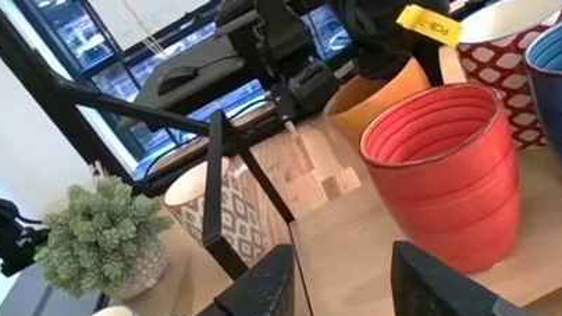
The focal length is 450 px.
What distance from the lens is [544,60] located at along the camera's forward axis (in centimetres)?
29.4

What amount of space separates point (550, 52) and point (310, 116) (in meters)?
0.498

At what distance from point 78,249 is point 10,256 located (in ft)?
1.511

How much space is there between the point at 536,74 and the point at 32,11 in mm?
3765

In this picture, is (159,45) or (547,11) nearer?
(547,11)

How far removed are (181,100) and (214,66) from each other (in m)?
0.137

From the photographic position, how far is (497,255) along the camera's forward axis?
0.281 meters

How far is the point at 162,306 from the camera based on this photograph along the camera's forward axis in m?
0.516

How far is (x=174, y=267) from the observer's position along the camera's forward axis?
57.6cm

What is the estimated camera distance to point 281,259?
0.305ft

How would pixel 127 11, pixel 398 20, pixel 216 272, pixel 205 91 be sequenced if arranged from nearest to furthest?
pixel 398 20, pixel 216 272, pixel 205 91, pixel 127 11

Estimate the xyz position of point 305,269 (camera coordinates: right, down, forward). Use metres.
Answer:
(0.021, 0.096, 0.383)

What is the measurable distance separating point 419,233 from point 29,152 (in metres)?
3.432

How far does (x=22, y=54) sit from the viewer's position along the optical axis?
69.3 cm

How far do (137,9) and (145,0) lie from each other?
0.086m

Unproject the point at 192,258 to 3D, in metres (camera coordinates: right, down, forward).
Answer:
(-0.112, 0.128, 0.575)

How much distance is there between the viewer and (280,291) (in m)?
0.077

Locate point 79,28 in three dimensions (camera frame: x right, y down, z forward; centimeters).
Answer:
(-146.1, -93.7, 340.4)

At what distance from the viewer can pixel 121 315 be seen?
0.349m

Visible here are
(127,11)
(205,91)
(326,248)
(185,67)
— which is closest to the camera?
(326,248)

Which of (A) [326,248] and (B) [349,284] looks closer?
(B) [349,284]

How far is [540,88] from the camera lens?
0.869ft

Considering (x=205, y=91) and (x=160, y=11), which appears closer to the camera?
(x=205, y=91)
